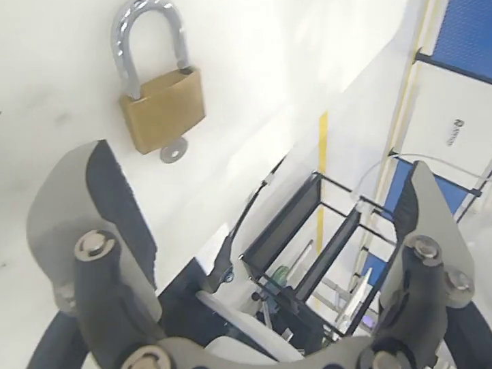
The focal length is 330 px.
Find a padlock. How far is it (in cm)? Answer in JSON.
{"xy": [164, 107], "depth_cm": 17.2}
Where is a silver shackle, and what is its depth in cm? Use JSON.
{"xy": [140, 5], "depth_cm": 14.3}
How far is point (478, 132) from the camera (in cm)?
332.8
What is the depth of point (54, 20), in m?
0.12
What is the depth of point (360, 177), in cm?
373.5
